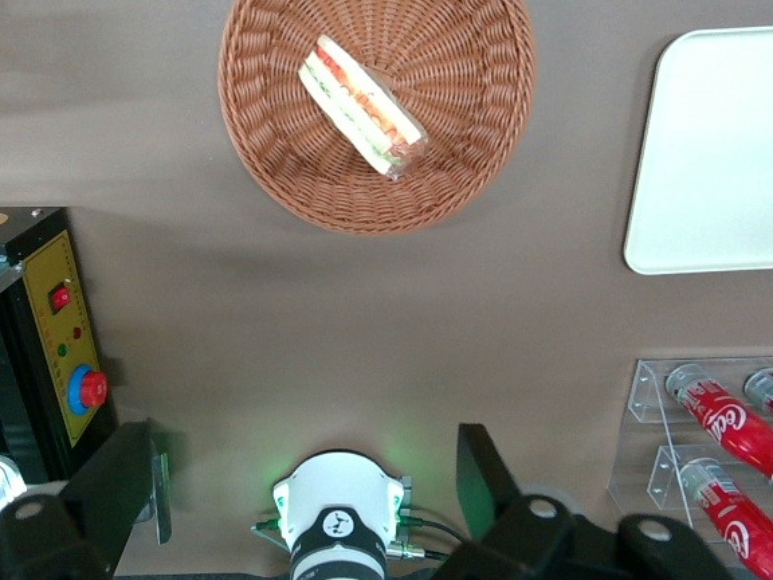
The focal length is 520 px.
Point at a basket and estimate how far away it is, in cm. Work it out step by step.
Pixel: (267, 137)
Opposite edges: (218, 85), (533, 85)
Apparent size = 533 - 218 = 315 px
Physical size ≈ 29.3 cm
Distance = focal length × physical size / apparent size = 520 × 29.3 / 315 = 48.4 cm
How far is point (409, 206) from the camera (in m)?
0.548
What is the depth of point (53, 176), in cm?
56.7
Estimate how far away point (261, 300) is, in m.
0.633
